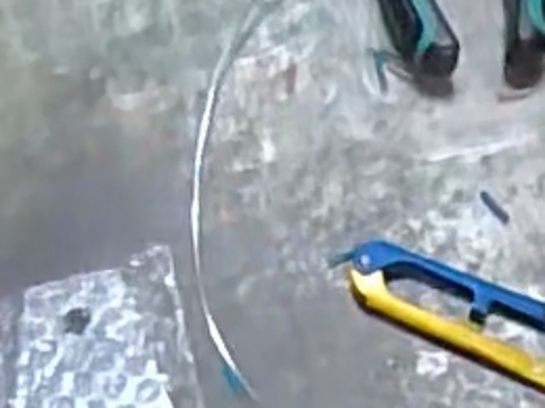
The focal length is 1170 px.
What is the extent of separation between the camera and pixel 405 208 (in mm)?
359

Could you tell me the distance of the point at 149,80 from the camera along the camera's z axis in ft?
1.258

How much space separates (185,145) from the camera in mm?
373

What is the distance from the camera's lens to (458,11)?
0.383 meters

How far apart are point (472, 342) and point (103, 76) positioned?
14.7cm

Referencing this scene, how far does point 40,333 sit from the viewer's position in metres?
0.337

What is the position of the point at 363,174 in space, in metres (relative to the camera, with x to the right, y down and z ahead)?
(0.028, -0.009, 0.364)

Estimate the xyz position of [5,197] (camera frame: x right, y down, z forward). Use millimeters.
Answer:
(-83, -2, 371)

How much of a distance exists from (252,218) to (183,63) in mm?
60

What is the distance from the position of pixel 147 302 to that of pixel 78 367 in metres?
0.027

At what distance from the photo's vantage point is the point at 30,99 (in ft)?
1.254

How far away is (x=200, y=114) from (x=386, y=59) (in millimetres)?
63

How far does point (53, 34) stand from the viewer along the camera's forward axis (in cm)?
39.1

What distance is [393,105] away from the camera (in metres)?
0.372

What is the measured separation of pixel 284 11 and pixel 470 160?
0.266 ft

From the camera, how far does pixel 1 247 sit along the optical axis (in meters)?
0.364

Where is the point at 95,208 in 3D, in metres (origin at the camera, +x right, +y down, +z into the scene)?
(-0.054, 0.001, 0.367)

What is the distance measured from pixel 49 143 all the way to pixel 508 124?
0.478 ft
